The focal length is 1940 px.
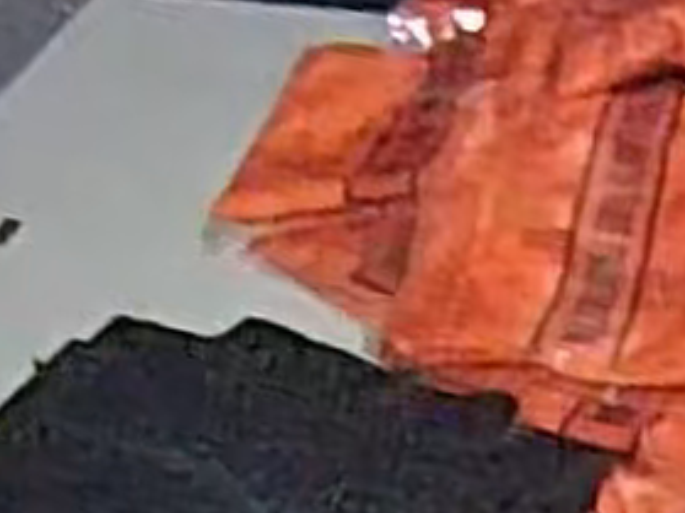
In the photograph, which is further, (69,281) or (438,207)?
(69,281)

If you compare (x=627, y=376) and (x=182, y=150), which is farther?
(x=182, y=150)

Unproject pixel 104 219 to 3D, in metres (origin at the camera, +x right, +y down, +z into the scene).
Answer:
(-0.092, -0.014, 0.774)

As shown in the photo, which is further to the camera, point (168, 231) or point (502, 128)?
point (168, 231)

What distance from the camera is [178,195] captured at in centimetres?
78.4

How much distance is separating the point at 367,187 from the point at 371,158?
1.4 cm

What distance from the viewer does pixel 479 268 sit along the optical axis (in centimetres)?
63.6

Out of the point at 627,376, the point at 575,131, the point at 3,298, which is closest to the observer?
the point at 627,376

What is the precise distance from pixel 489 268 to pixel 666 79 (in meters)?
0.090

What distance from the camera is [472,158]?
0.671 metres

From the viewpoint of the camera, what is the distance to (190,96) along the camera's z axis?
2.625ft

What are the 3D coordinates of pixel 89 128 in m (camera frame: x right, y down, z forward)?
(-0.098, -0.050, 0.783)

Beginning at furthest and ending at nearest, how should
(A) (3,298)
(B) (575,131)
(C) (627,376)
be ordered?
1. (A) (3,298)
2. (B) (575,131)
3. (C) (627,376)

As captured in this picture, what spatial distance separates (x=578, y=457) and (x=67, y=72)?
1.018 ft

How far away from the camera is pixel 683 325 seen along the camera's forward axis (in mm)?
600

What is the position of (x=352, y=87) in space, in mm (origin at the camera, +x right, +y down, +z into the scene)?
(4, -66, 773)

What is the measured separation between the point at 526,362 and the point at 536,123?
105mm

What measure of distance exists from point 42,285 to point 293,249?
113 millimetres

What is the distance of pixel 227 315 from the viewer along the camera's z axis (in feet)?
2.041

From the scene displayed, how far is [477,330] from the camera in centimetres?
61.7

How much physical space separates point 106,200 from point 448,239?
6.97 inches

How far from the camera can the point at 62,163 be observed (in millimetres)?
772

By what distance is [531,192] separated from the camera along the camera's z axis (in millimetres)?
651
